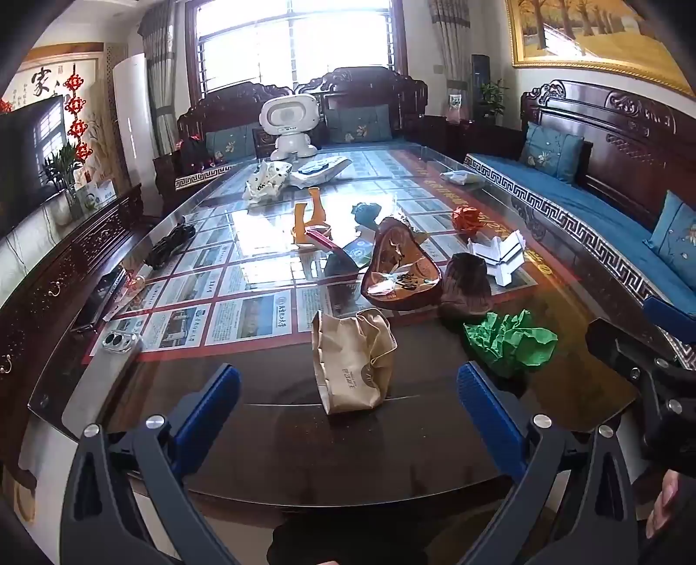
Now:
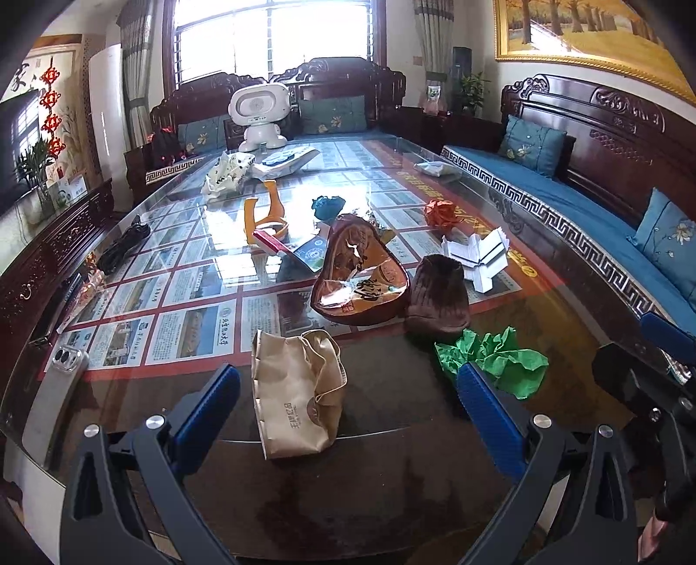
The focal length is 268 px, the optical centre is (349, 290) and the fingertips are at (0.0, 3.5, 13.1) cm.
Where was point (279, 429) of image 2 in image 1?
[340, 388]
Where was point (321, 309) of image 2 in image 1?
[369, 296]
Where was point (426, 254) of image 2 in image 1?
[455, 253]
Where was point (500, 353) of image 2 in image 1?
[517, 329]
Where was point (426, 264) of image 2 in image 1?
[455, 260]
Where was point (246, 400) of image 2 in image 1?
[305, 370]
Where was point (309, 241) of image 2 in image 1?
[351, 242]
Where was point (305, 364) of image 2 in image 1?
[359, 338]
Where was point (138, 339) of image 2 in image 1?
[196, 324]
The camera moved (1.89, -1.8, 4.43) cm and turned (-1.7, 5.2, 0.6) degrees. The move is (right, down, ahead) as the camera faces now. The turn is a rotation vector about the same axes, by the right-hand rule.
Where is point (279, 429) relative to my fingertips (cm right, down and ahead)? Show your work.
Same point in image 1: (340, 388)
Lens distortion: too large to triangulate
Depth by eye ~ 14.1 cm
Right of the camera ~ -4.2 cm
Down from the camera ~ 8.4 cm
From the fingertips = (right, down, depth) - fingertips = (-4.2, 8.4, 14.1) - (0.0, 3.5, 13.1) = (-4.2, 4.9, 1.0) cm
Between the fingers? no
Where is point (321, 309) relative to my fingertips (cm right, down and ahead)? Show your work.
Same point in image 1: (369, 296)
Lens distortion: small
With the camera's turn undone = (369, 296) rotated by (1.7, -5.2, -0.6) degrees = (345, 288)
Shift in x = 345 - 321 = 24 px
Pixels from centre = 345 - 349 = -4 px
Depth = (focal length * move right - pixels from centre * move ahead) / shift = (268 * 1.89 - (-4) * 4.43) / 24 = (506.52 - (-17.72)) / 24 = 524.24 / 24 = 21.8 cm
Right of the camera = (x - centre x) * depth / focal length = (321 - 349) * 21.8 / 268 = -2.3 cm
Down from the camera = (y - centre y) * depth / focal length = (309 - 290) * 21.8 / 268 = 1.5 cm
From the fingertips = (right, down, depth) - fingertips = (-2.3, 1.5, 21.8) - (0.0, 3.5, 13.1) = (-2.3, -2.0, 8.7) cm
Between the fingers? no
